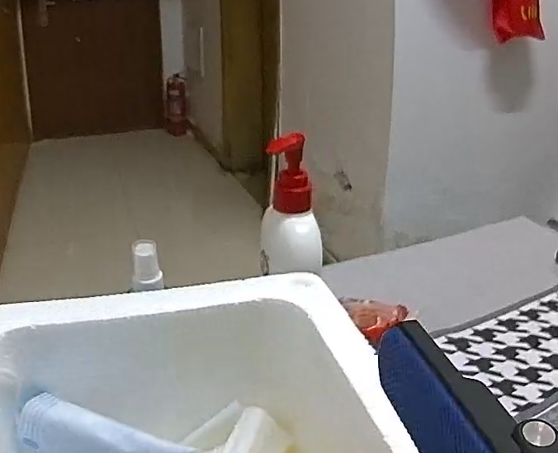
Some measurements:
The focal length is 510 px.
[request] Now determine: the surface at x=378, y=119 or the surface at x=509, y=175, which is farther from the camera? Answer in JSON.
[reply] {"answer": "surface at x=509, y=175"}
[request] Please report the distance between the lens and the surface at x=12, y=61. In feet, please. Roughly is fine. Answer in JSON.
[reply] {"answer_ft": 9}
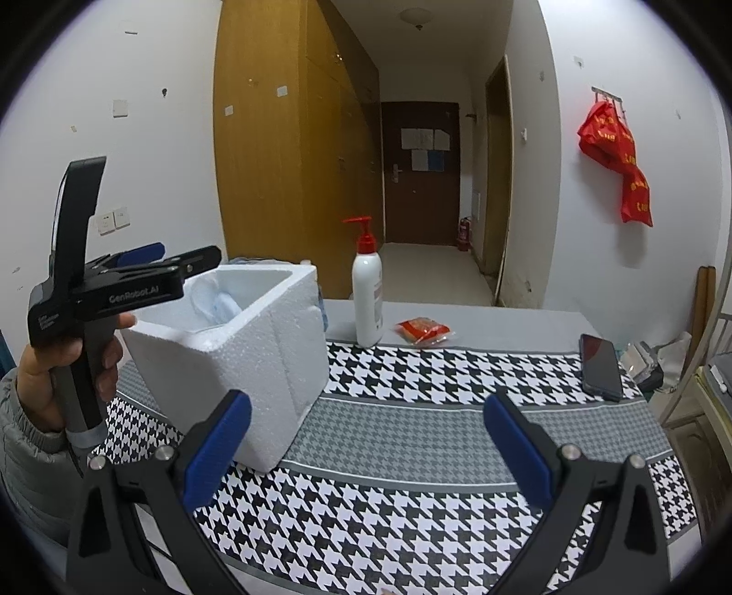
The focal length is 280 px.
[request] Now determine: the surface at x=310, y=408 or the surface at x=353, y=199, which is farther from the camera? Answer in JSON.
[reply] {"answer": "surface at x=353, y=199"}
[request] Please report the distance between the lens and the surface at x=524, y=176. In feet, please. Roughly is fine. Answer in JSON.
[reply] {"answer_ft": 5}
